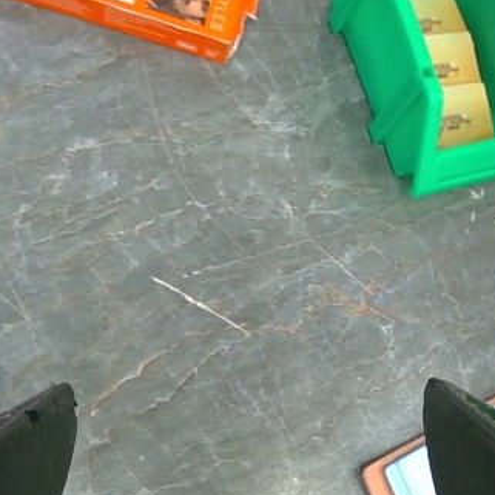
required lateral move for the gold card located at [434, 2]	right
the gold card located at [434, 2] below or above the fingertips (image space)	above
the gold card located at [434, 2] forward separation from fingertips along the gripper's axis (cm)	38.8
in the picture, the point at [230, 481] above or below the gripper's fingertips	below
